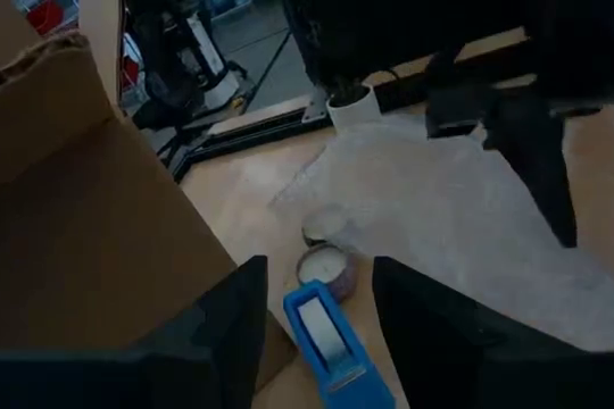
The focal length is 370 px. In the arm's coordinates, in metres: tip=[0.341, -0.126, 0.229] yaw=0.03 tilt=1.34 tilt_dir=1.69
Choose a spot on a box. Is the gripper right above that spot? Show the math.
Box: at (34, 227)
Going straight down, the gripper lands: below the picture
Offset right in the picture ≈ -0.155 m
Offset up in the picture ≈ 0.079 m
Picture right, in the arm's axes = (cos(yaw), sin(yaw)) = (cos(0.03), sin(0.03)) = (1.000, 0.030)
Picture up, in the arm's axes = (-sin(yaw), cos(yaw)) = (-0.030, 1.000)
Move = offset right · picture right + offset up · picture up = -0.155 · (1.000, 0.030) + 0.079 · (-0.030, 1.000) = (-0.157, 0.074) m
Target = tip + move = (0.341, -0.126) + (-0.157, 0.074) = (0.184, -0.052) m
Distance to move = √((-0.157)² + 0.074²) = 0.174 m
Lined up (within 0.02 m)? 0.174 ≥ 0.02, so no
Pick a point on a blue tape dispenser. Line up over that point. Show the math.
Blue tape dispenser: at (329, 341)
Going straight down, the gripper lands: below the picture
Offset right in the picture ≈ -0.038 m
Offset up in the picture ≈ 0.101 m
Picture right, in the arm's axes = (cos(yaw), sin(yaw)) = (cos(0.03), sin(0.03)) = (1.000, 0.030)
Picture up, in the arm's axes = (-sin(yaw), cos(yaw)) = (-0.030, 1.000)
Move = offset right · picture right + offset up · picture up = -0.038 · (1.000, 0.030) + 0.101 · (-0.030, 1.000) = (-0.041, 0.100) m
Target = tip + move = (0.341, -0.126) + (-0.041, 0.100) = (0.300, -0.026) m
Distance to move = √((-0.041)² + 0.100²) = 0.108 m
Already lined up (within 0.02 m)? 0.108 ≥ 0.02, so no
